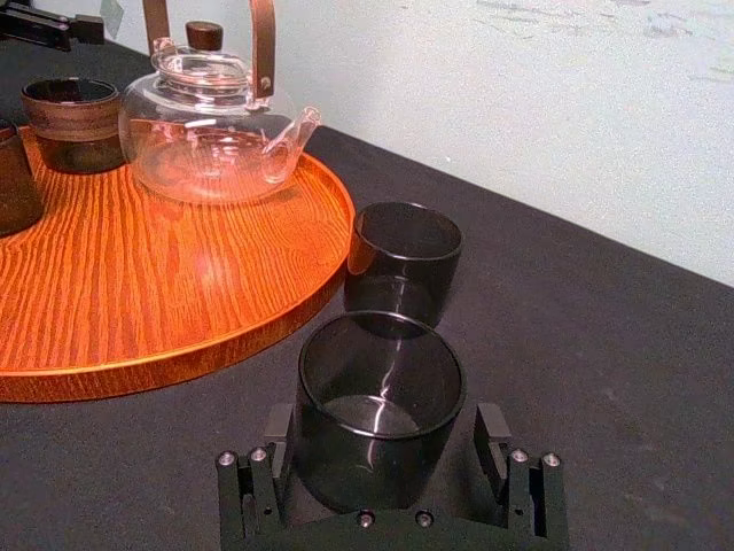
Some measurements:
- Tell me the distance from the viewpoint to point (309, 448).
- Looks like 17.8 cm.
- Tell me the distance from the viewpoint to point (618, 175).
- Looks like 40.2 cm.
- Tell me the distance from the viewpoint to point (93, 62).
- Looks like 64.9 cm.
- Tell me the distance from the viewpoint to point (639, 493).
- Looks like 20.9 cm.
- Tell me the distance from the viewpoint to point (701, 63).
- Looks like 33.9 cm.
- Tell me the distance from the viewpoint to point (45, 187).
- Looks like 34.9 cm.
